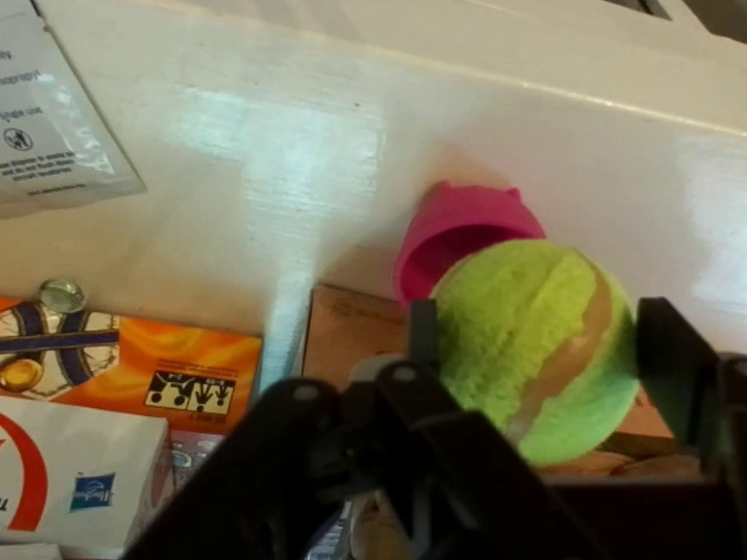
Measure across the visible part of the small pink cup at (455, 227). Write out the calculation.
True size: about 5.0 cm
Endpoints: (396, 257), (521, 194)
Apparent size = sqrt((521 - 396)^2 + (257 - 194)^2) = 140 px
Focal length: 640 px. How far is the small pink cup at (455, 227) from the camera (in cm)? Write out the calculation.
Distance = focal length * true size / apparent size = 640 * 5.0 / 140 = 22.9 cm
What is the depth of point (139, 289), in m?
0.273
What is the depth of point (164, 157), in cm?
22.9
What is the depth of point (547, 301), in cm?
15.7
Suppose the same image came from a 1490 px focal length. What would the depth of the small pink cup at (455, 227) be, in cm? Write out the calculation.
Distance = focal length * true size / apparent size = 1490 * 5.0 / 140 = 53.2 cm
